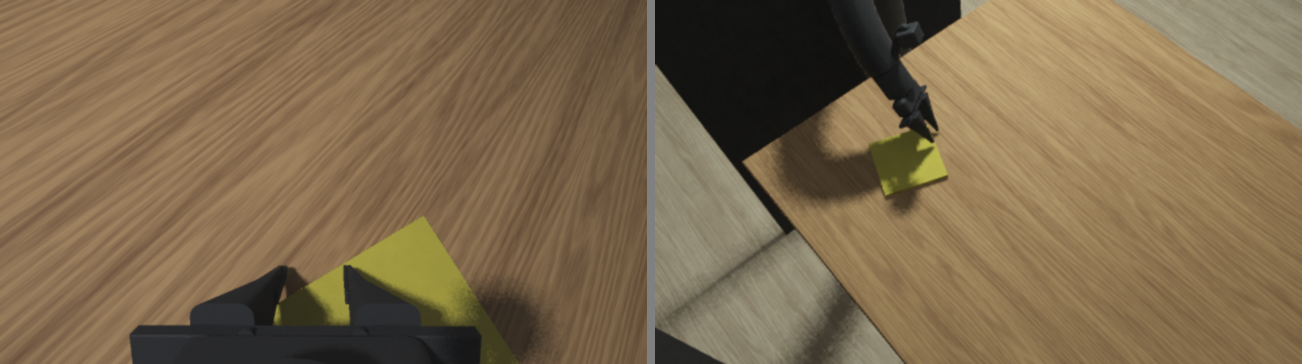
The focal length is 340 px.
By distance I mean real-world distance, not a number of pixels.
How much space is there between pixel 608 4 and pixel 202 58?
1.483ft

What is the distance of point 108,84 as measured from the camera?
0.619ft

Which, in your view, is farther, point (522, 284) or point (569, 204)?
point (569, 204)

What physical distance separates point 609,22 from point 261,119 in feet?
1.34

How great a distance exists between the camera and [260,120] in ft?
0.68

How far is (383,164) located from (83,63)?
0.605ft

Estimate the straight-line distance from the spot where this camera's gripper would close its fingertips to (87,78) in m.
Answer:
0.16

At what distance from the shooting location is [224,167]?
18.8 centimetres

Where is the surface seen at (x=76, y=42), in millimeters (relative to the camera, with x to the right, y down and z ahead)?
(-142, -80, 193)

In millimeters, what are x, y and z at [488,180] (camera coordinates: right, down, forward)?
(116, -1, 236)

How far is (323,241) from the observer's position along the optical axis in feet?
0.61

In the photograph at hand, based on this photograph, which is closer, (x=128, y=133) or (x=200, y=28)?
(x=128, y=133)

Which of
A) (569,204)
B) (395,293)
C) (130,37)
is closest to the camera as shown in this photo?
(395,293)

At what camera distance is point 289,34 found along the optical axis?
0.780 ft

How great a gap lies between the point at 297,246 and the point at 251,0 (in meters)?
0.18

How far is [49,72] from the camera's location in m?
0.18

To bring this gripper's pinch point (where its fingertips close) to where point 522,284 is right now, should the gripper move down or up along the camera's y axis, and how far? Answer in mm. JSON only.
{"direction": "down", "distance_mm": 20}

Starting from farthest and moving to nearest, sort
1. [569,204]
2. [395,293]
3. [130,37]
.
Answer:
[569,204], [130,37], [395,293]

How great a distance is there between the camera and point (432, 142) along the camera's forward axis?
235 millimetres

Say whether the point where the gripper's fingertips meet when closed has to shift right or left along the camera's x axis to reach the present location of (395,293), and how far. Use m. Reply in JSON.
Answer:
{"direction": "right", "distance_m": 0.043}

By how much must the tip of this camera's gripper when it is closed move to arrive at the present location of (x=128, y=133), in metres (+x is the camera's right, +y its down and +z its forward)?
(-0.101, -0.070, 0.011)

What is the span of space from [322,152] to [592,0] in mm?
389

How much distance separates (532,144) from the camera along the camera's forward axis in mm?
261

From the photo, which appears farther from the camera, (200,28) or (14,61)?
(200,28)

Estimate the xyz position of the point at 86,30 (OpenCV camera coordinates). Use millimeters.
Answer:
(-139, -89, 198)

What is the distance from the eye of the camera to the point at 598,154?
27.8cm

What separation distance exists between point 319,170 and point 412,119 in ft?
0.27
